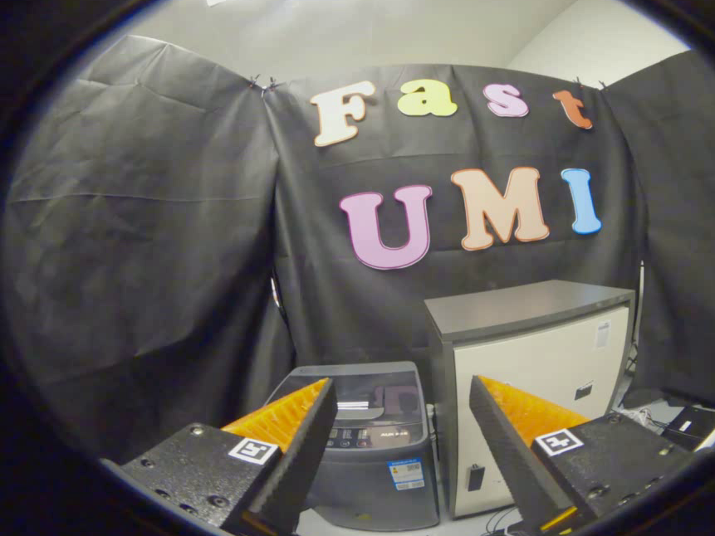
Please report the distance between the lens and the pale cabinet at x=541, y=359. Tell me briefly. It's about 30.6cm away.
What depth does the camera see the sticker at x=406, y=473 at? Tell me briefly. Estimated at 35.9cm.
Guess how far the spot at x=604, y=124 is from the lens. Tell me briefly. About 68.4cm.
